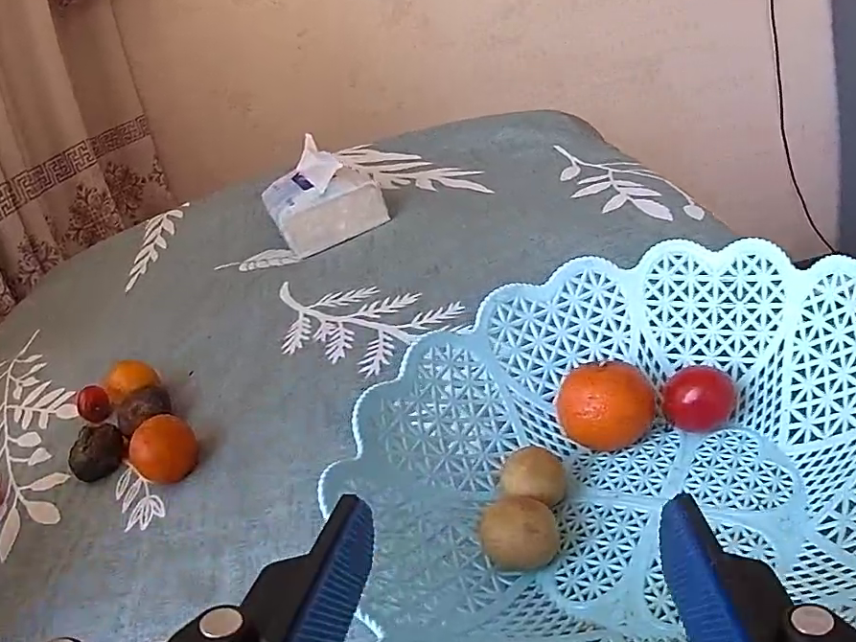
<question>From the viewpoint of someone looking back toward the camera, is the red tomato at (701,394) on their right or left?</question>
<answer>left</answer>
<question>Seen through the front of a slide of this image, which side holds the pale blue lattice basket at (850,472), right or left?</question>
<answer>right</answer>
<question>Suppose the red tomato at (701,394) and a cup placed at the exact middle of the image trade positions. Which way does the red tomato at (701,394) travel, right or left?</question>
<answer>left</answer>
